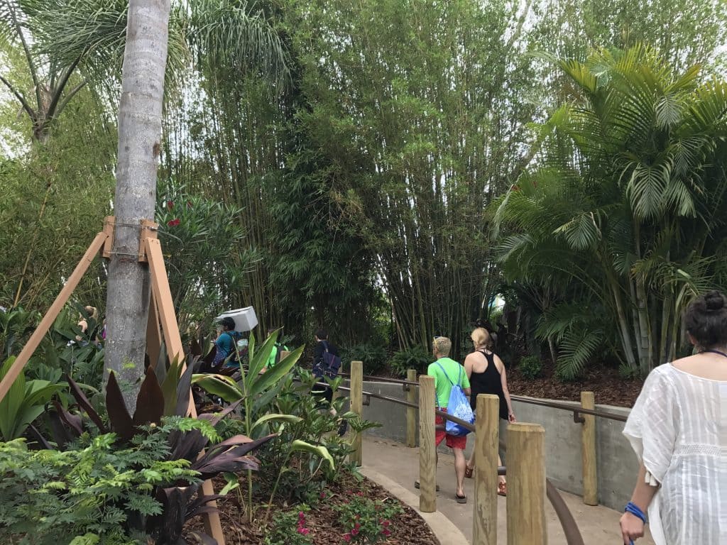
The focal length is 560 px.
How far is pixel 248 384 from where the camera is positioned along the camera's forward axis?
3111 millimetres

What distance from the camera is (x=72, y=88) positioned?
8.51m

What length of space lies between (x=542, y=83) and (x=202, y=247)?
518cm

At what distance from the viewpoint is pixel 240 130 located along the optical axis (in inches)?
348

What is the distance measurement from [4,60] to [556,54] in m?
10.5

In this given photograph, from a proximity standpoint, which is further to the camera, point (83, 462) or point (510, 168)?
point (510, 168)

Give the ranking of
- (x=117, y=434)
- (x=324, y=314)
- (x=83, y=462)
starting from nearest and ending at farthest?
(x=83, y=462) < (x=117, y=434) < (x=324, y=314)

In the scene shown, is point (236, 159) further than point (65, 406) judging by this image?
Yes

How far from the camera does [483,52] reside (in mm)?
7102

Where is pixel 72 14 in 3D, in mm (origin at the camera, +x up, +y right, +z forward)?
(2484, -2806, 5398)

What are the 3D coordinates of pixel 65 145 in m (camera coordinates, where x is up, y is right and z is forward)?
(1.57, -3.67, 6.91)

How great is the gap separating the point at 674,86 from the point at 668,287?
1.71 meters

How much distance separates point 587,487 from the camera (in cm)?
445

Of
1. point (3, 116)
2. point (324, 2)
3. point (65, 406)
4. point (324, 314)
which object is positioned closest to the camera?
point (65, 406)

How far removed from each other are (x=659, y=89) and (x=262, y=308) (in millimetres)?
6584

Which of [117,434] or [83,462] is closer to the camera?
[83,462]

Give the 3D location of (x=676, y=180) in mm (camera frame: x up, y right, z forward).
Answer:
(772, 2633, 4711)

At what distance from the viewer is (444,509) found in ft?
12.8

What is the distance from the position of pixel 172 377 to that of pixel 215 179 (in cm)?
712

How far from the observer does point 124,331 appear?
2.78 meters

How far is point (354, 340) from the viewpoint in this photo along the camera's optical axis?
29.8 ft

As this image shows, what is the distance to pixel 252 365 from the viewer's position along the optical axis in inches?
127

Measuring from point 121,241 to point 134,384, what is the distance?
0.75m
